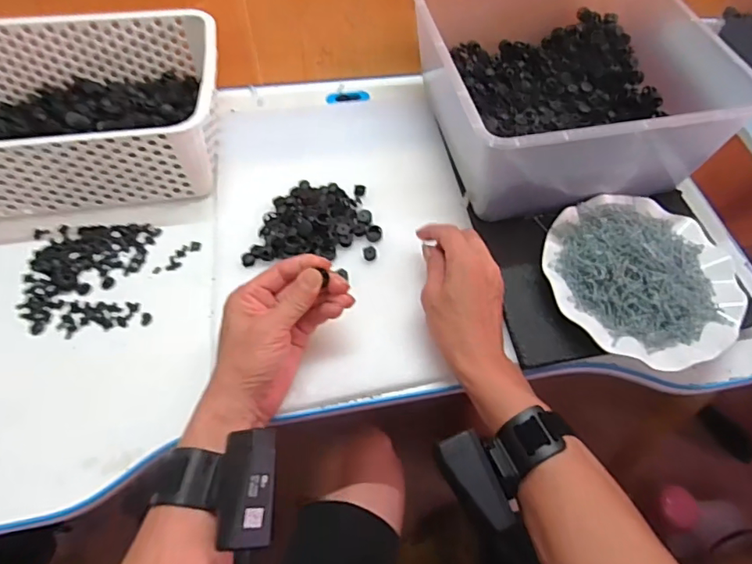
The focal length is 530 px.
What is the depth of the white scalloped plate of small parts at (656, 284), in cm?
50.4
